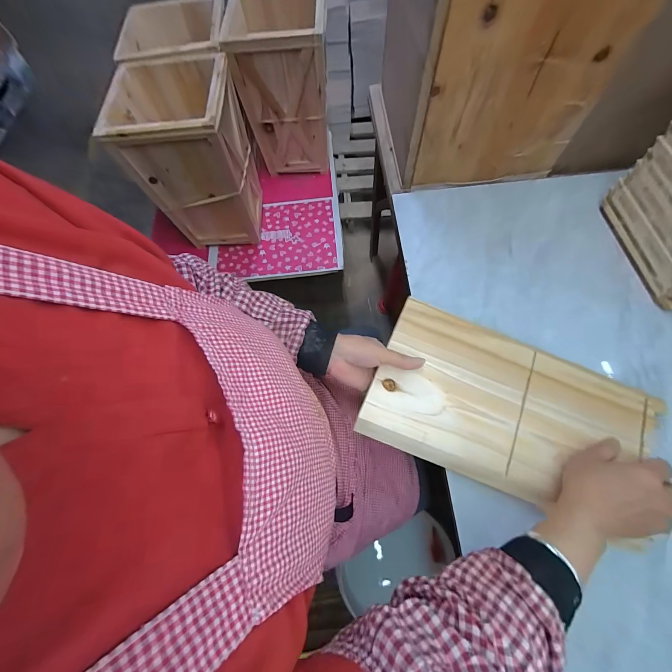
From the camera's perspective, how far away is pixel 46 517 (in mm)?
124

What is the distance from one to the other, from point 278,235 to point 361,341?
0.670 metres

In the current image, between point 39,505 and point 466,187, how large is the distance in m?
0.735

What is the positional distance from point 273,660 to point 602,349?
0.584 meters

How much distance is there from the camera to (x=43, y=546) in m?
0.121

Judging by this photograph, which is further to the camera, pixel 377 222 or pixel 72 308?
pixel 377 222

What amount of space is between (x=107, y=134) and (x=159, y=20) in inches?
18.31

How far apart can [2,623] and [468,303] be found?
0.577 metres

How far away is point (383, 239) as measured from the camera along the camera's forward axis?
1432mm

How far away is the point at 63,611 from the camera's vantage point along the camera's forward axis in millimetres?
115

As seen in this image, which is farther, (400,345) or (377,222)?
(377,222)

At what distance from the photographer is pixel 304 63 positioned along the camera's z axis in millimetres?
734

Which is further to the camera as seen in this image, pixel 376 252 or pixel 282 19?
pixel 376 252

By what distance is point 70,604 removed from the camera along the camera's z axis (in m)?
0.117

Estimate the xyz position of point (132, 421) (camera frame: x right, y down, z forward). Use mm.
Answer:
(-110, 46, 163)

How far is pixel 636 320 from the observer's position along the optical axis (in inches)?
19.54

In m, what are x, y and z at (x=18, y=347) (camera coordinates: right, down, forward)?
(-0.149, 0.005, 0.141)

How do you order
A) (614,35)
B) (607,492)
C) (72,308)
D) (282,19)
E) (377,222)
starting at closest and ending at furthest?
(72,308)
(607,492)
(614,35)
(282,19)
(377,222)

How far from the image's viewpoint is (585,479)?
34.0cm

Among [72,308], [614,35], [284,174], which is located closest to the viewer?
[72,308]

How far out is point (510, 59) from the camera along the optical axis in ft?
1.413

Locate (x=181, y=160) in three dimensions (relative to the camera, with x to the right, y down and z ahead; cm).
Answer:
(-34.1, -38.7, 66.1)

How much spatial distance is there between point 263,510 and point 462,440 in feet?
1.005
